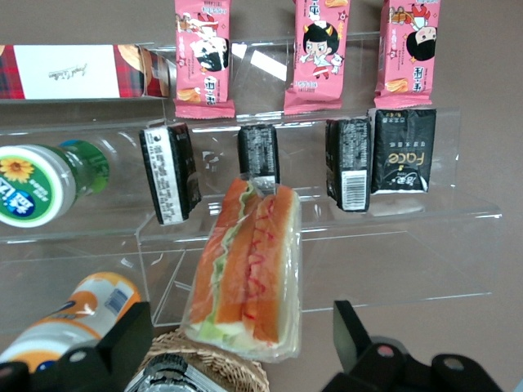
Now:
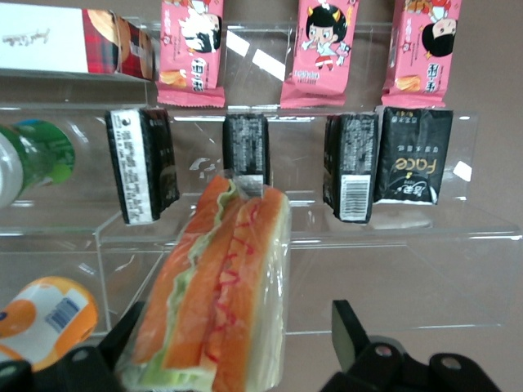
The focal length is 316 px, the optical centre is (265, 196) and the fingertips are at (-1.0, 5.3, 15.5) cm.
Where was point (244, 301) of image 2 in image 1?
[270, 275]
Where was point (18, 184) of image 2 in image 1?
[72, 196]
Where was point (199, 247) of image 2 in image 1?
[229, 237]
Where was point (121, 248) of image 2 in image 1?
[155, 245]
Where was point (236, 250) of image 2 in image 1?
[259, 238]
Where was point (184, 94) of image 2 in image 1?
[198, 108]
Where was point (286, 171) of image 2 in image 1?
[293, 169]
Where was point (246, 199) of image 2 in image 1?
[262, 197]
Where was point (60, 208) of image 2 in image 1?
[99, 214]
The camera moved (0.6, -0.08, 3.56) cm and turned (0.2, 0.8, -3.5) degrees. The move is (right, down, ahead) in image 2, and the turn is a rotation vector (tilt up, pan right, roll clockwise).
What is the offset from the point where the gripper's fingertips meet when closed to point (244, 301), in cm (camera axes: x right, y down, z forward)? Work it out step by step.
In image 1: (270, 275)
Lens distortion: small
Corrected for the turn = (270, 275) rotated by (-0.2, -0.8, 3.5) degrees = (261, 276)
Shift in y = 276 - 301 = -25 px
Pixels from centre = 276 - 196 = 80 px
Depth = (focal length × move down - pixels from centre × move ahead) / shift = (316 × (-0.08) - 80 × 3.56) / (-25) = (-25.28 - 284.8) / (-25) = -310.08 / (-25) = 12.4 cm
Right of the camera = (x - centre x) × depth / focal length = (244 - 265) × 12.4 / 316 = -0.8 cm
Down from the camera = (y - centre y) × depth / focal length = (301 - 196) × 12.4 / 316 = 4.1 cm
Offset = (right, down, depth) - fingertips = (-0.8, 4.1, 12.4) - (-1.0, 5.3, 15.5) = (0.2, -1.2, -3.1) cm
Between the fingers? maybe
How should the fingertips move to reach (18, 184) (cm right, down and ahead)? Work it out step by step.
In image 1: (72, 196)
Lens distortion: small
Corrected for the turn = (72, 196) rotated by (-0.2, -0.8, 3.5) degrees = (66, 185)
Shift in x = 66 - 18 = 48 px
Pixels from centre = 66 - 265 = -199 px
Depth = (focal length × move right - pixels from centre × move ahead) / shift = (316 × 0.6 - (-199) × 3.56) / 48 = (189.6 - (-708.44)) / 48 = 898.04 / 48 = 18.7 cm
Right of the camera ≈ -14.8 cm
Down from the camera ≈ -0.7 cm
Offset = (right, down, depth) - fingertips = (-14.8, -0.7, 18.7) - (-1.0, 5.3, 15.5) = (-13.8, -6.0, 3.2) cm
Between the fingers? no
